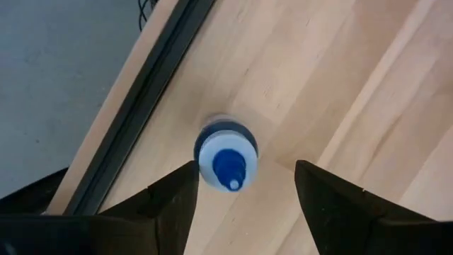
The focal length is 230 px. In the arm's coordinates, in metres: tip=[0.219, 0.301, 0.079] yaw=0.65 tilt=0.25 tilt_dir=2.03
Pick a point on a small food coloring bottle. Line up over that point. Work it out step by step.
Small food coloring bottle: at (226, 154)
Spot straight below the gripper: (249, 170)
Offset right in the picture ≈ -0.011 m
Offset up in the picture ≈ 0.011 m
Picture right, in the arm's axes = (cos(yaw), sin(yaw)) = (cos(0.65), sin(0.65)) = (0.796, 0.605)
Picture up, in the arm's axes = (-sin(yaw), cos(yaw)) = (-0.605, 0.796)
Move = offset right × picture right + offset up × picture up = -0.011 × (0.796, 0.605) + 0.011 × (-0.605, 0.796) = (-0.015, 0.002) m
New position = tip + move = (0.219, 0.301) + (-0.015, 0.002) = (0.204, 0.303) m
Distance to move = √((-0.015)² + 0.002²) = 0.015 m
Lined up before moving (within 0.02 m)? 0.015 < 0.02, so yes
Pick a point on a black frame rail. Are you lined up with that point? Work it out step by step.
Black frame rail: at (134, 106)
Spot straight below the gripper: (249, 170)
Offset right in the picture ≈ -0.076 m
Offset up in the picture ≈ 0.030 m
Picture right, in the arm's axes = (cos(yaw), sin(yaw)) = (cos(0.65), sin(0.65)) = (0.796, 0.605)
Picture up, in the arm's axes = (-sin(yaw), cos(yaw)) = (-0.605, 0.796)
Move = offset right × picture right + offset up × picture up = -0.076 × (0.796, 0.605) + 0.030 × (-0.605, 0.796) = (-0.079, -0.022) m
New position = tip + move = (0.219, 0.301) + (-0.079, -0.022) = (0.140, 0.279) m
Distance to move = √((-0.079)² + (-0.022)²) = 0.082 m
Lined up (within 0.02 m)? 0.082 ≥ 0.02, so no
